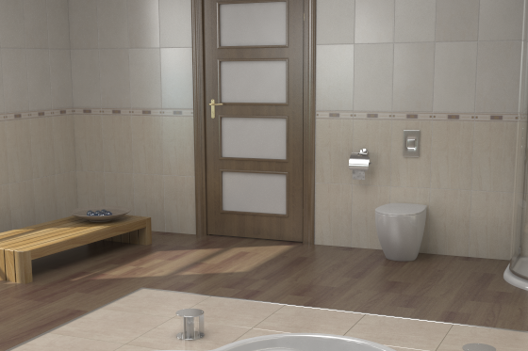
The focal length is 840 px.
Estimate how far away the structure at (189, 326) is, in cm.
445.8
